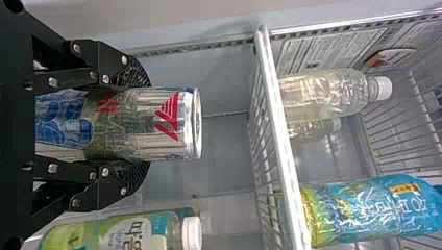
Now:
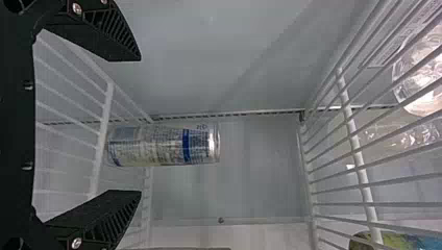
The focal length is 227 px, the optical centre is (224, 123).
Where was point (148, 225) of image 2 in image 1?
[141, 203]
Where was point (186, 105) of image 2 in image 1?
hidden
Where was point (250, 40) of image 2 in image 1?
[191, 78]
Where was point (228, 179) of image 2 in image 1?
[198, 166]
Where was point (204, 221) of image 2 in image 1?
[182, 197]
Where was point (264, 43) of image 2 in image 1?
[200, 79]
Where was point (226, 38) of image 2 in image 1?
[175, 79]
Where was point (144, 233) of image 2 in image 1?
[139, 209]
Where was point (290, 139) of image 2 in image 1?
[241, 133]
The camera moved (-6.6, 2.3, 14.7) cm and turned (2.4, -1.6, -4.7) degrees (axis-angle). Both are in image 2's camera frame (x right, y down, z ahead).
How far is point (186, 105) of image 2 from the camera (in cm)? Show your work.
Match in image 1: hidden, so can't triangulate
Estimated depth ~ 38.1 cm
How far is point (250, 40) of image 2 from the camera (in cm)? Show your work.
Match in image 1: (191, 78)
Lens distortion: small
Corrected for the turn = (191, 78) rotated by (-2.4, 1.6, 4.7) degrees = (201, 86)
Parallax in x = 201 - 250 = -49 px
Pixels from centre = 201 - 224 = -23 px
Depth = (focal length * move right - pixels from centre * move ahead) / parallax = (227 * (-6.6) - (-23) * 14.7) / (-49) = (-1498.2 - (-338.1)) / (-49) = -1160.1 / (-49) = 23.7 cm
